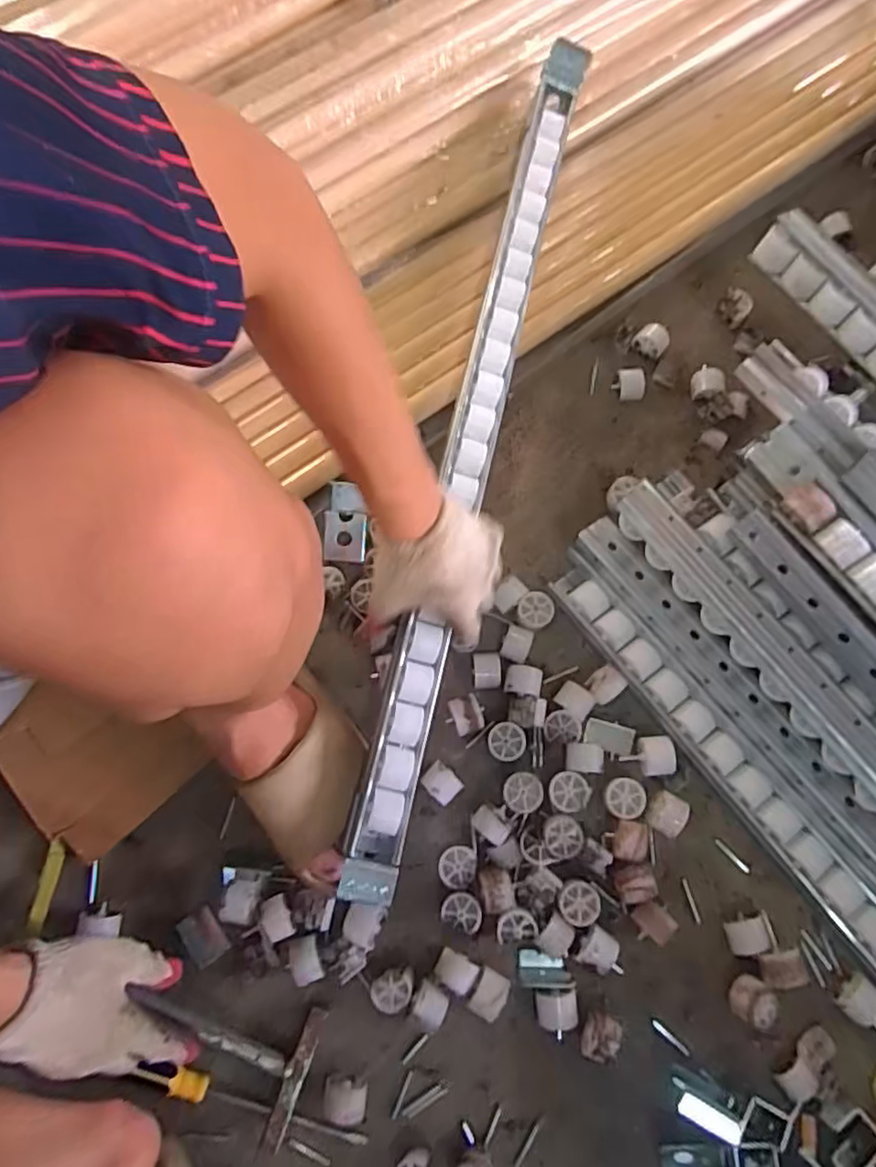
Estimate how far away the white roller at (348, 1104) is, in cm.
51.8
